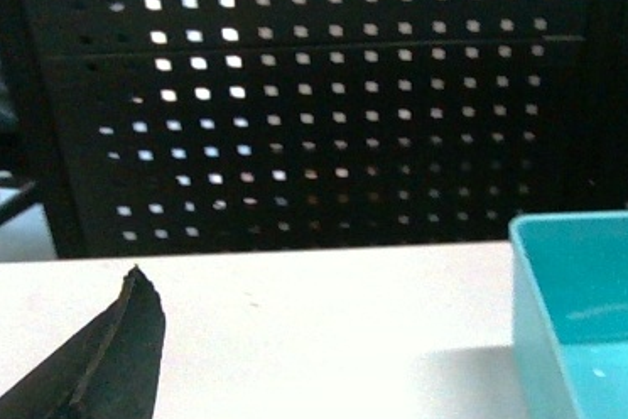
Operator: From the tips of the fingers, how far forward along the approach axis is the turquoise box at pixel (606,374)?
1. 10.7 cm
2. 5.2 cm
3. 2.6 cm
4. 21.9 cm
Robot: 4
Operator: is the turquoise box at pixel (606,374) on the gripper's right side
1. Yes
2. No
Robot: 1
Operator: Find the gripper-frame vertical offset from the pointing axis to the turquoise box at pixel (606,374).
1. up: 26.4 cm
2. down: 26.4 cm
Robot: 2
